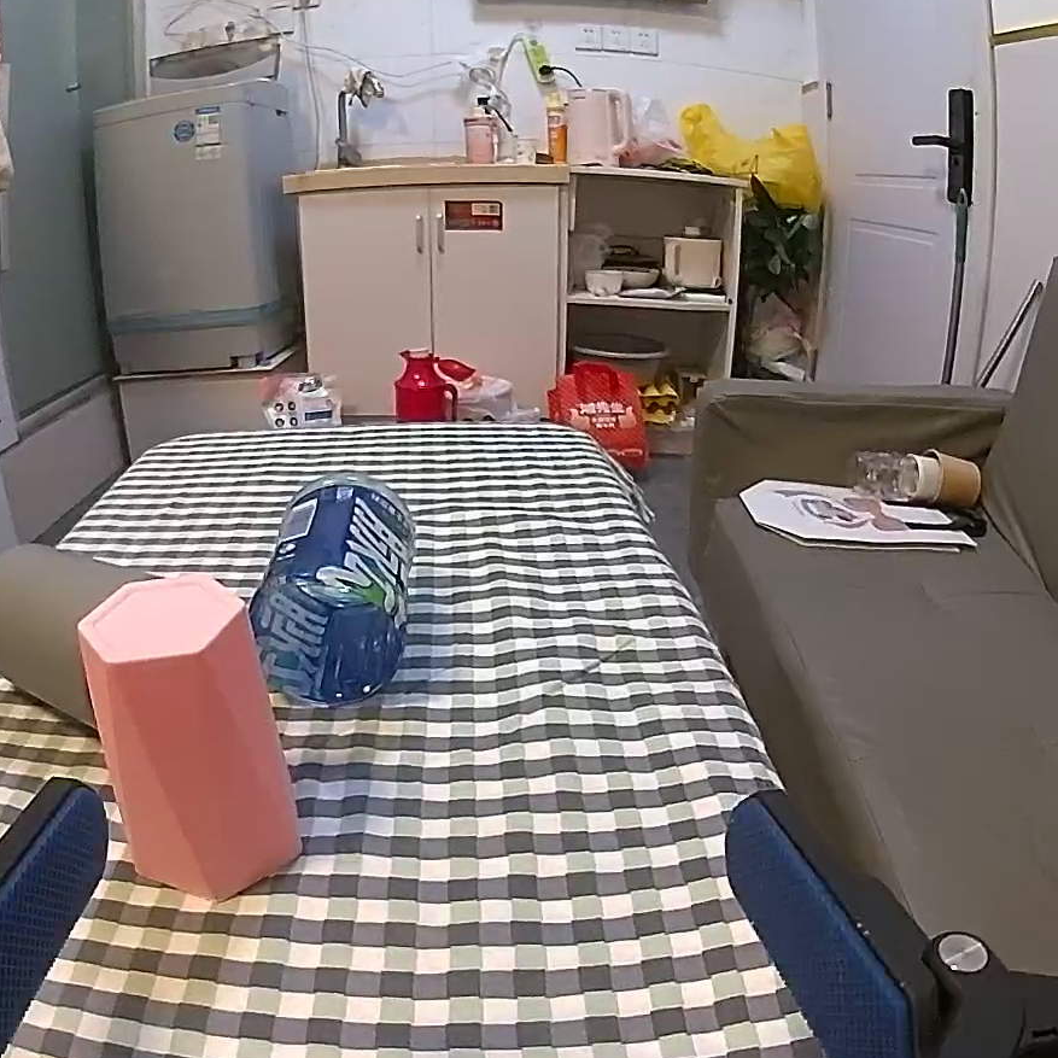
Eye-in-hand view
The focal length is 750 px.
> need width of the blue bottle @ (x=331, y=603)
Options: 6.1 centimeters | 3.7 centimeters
6.1 centimeters
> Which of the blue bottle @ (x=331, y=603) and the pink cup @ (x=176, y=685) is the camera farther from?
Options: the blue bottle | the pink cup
the blue bottle
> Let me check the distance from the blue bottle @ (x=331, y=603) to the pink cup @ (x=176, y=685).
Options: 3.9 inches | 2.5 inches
3.9 inches
